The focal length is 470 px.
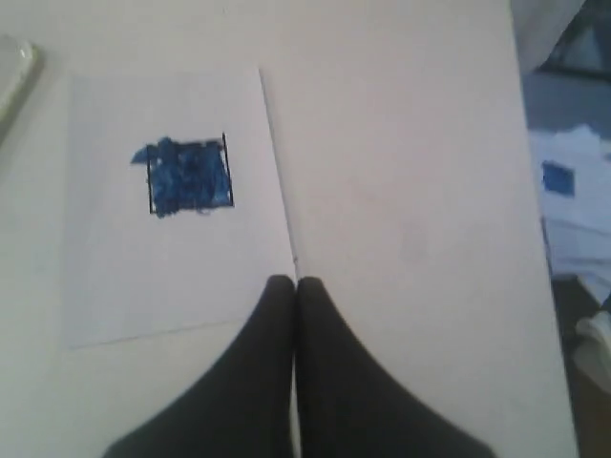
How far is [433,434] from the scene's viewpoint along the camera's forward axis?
6.1 centimetres

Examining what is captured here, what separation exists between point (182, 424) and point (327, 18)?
0.309 meters

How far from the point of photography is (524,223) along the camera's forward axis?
281 mm

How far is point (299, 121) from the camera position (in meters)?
0.283

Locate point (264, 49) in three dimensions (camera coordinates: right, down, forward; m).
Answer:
(-0.025, -0.104, 0.305)

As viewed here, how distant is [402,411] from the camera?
0.218 ft

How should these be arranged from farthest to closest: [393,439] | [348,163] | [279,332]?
[348,163], [279,332], [393,439]

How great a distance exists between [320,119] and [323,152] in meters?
0.023

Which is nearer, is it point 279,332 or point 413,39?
point 279,332

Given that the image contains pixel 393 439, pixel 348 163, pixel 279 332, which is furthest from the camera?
pixel 348 163

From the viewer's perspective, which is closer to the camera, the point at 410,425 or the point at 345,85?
the point at 410,425

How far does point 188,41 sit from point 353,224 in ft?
0.516

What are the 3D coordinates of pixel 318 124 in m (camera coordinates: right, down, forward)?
(0.009, -0.051, 0.284)

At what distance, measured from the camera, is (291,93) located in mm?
291

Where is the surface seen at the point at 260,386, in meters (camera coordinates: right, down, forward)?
(-0.007, 0.027, 0.072)

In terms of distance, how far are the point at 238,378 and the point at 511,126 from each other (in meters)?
0.286

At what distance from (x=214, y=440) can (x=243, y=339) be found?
1.16 inches

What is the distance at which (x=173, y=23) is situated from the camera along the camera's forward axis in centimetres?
30.4

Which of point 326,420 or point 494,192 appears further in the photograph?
point 494,192

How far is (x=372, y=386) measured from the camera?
0.073 metres

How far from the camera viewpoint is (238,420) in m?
0.063

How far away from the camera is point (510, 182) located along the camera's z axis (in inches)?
11.42
